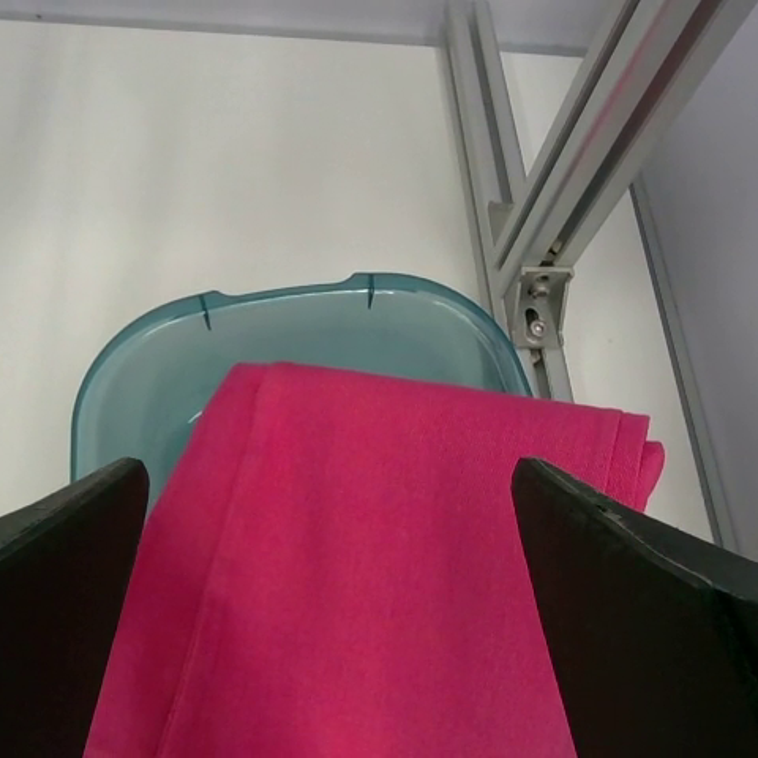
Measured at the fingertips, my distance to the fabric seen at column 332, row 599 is 188 millimetres.
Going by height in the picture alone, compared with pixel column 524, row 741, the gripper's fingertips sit higher.
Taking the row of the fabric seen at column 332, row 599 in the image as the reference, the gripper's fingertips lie above it.
